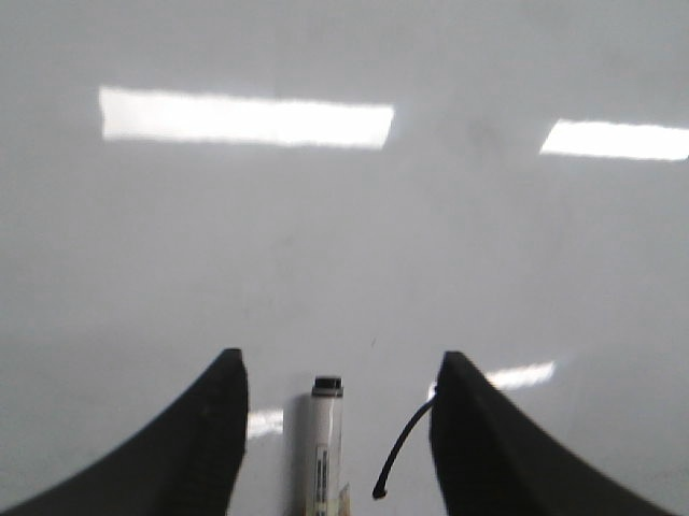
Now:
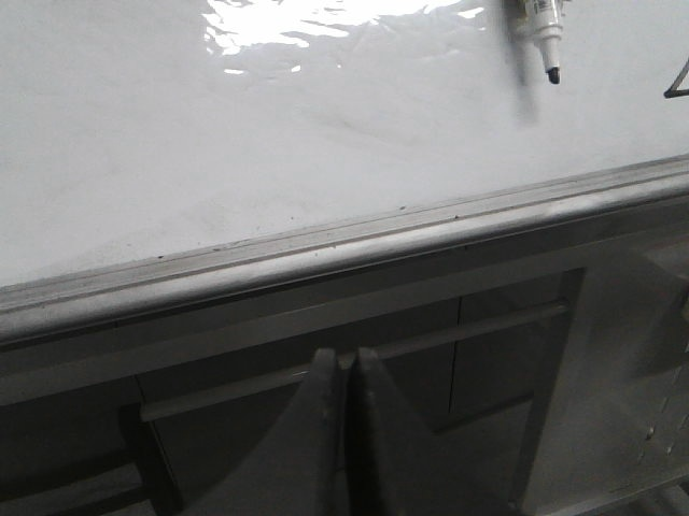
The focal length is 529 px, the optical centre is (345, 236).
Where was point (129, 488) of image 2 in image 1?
out of view
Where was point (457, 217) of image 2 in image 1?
out of view
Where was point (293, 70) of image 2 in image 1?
out of view
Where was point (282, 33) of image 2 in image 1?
out of view
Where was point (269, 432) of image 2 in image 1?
on the gripper
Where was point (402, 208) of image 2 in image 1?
out of view
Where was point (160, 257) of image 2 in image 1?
out of view
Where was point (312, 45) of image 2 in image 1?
out of view
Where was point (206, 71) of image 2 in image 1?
out of view
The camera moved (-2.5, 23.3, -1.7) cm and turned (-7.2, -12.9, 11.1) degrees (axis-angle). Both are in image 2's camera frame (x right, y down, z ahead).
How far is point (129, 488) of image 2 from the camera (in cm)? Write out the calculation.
Match in image 1: out of view, so can't triangulate
Depth by eye: about 33.6 cm
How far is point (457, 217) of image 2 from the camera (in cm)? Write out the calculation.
Match in image 1: out of view, so can't triangulate
Depth by eye: about 24.8 cm
